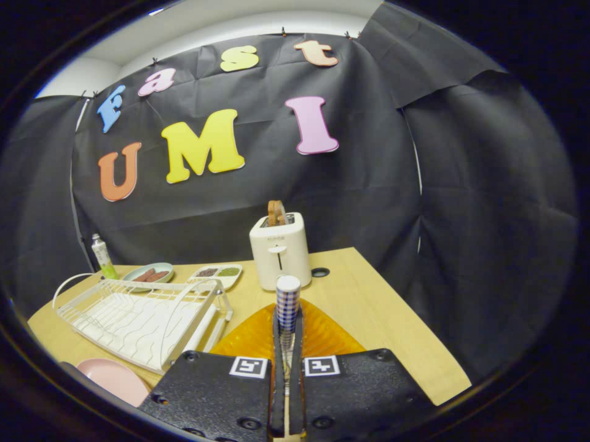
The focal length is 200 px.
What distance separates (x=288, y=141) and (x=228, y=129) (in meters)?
0.257

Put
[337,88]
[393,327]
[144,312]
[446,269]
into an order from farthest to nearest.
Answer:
1. [337,88]
2. [446,269]
3. [144,312]
4. [393,327]

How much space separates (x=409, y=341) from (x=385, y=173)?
725mm

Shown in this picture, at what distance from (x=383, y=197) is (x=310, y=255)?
0.412 meters

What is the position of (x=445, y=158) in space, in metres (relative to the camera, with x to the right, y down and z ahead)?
(0.547, -0.262, 0.523)

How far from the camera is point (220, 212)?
75.2 centimetres

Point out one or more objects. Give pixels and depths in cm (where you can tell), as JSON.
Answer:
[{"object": "orange ribbed dish", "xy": [319, 334], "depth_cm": 9.1}, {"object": "pink plate", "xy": [113, 377]}, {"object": "green bottle", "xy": [102, 255]}, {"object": "white wire dish rack", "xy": [141, 320]}, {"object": "two-part dish", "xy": [219, 273], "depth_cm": 57.6}, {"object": "white toaster", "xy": [280, 248], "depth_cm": 41.8}]

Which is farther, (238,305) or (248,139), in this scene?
(248,139)

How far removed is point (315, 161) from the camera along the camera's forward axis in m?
0.748

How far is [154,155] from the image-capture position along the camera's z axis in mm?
673

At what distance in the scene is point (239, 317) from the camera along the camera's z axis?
352 mm

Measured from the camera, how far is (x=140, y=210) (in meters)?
0.707

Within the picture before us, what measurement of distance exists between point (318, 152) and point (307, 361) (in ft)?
2.570

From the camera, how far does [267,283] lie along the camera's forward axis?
17.39 inches

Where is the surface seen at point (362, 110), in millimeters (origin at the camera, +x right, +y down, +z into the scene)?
(301, -556, 696)

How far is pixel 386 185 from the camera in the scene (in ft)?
2.503

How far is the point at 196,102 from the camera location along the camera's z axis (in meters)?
0.649

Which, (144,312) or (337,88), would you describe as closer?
(144,312)
